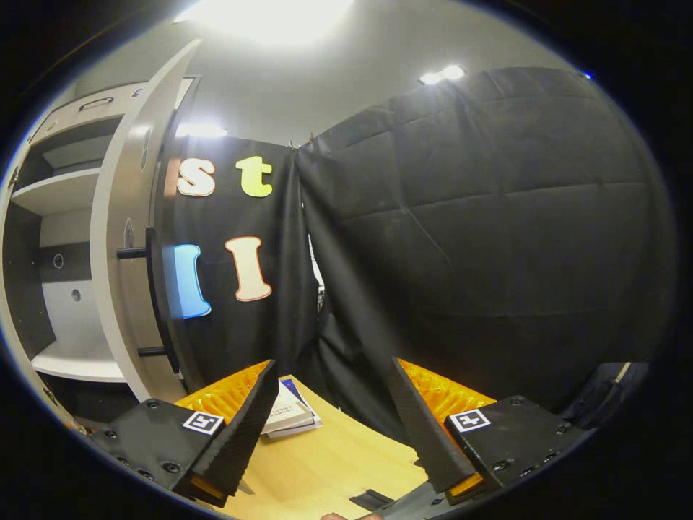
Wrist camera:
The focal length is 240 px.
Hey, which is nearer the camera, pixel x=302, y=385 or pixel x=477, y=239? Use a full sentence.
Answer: Between pixel x=302, y=385 and pixel x=477, y=239, the one that comes first in depth is pixel x=477, y=239.
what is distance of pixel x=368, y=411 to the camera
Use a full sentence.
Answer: The depth of pixel x=368, y=411 is 80.7 cm.
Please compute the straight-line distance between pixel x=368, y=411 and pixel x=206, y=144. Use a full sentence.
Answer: The real-world distance between pixel x=368, y=411 and pixel x=206, y=144 is approximately 159.1 cm.
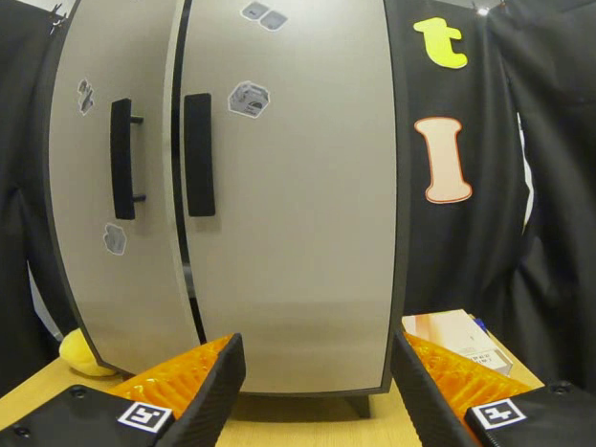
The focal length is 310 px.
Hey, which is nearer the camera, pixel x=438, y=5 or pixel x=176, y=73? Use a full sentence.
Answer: Between pixel x=438, y=5 and pixel x=176, y=73, the one that comes first in depth is pixel x=176, y=73.
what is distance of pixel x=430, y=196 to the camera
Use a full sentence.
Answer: The depth of pixel x=430, y=196 is 86.3 cm.
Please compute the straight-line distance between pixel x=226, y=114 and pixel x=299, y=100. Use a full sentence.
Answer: The real-world distance between pixel x=226, y=114 and pixel x=299, y=100 is approximately 7.9 cm.
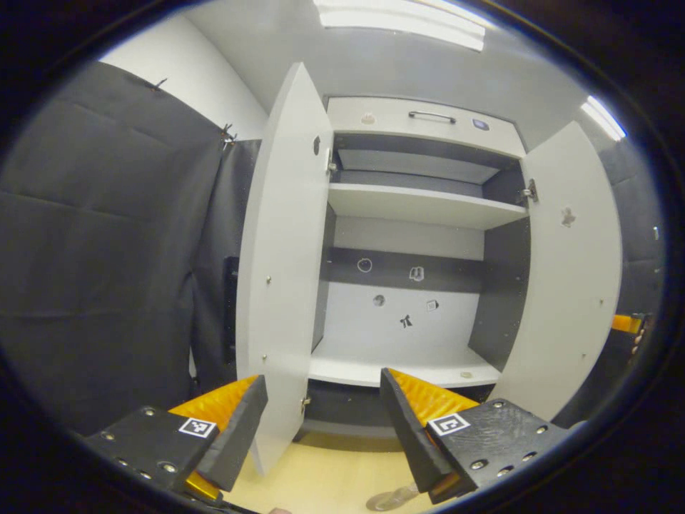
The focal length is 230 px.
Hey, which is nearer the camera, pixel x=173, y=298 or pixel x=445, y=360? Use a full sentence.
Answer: Between pixel x=173, y=298 and pixel x=445, y=360, the one that comes first in depth is pixel x=445, y=360.
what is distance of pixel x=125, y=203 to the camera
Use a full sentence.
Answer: The depth of pixel x=125, y=203 is 53.6 cm.
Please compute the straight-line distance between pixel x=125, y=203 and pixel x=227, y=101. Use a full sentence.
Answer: The real-world distance between pixel x=125, y=203 and pixel x=227, y=101 is approximately 179.5 cm.
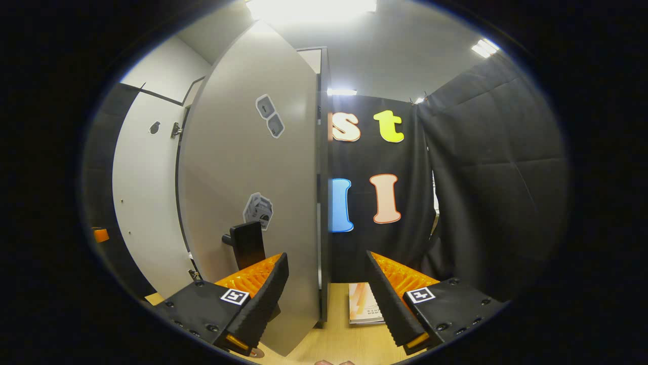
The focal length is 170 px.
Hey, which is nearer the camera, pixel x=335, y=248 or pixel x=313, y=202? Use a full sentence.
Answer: Between pixel x=335, y=248 and pixel x=313, y=202, the one that comes first in depth is pixel x=313, y=202.
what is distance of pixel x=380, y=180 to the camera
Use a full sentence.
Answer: The depth of pixel x=380, y=180 is 86.4 cm.
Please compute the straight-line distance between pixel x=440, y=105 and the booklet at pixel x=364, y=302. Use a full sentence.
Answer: The real-world distance between pixel x=440, y=105 and the booklet at pixel x=364, y=302 is approximately 122.3 cm.
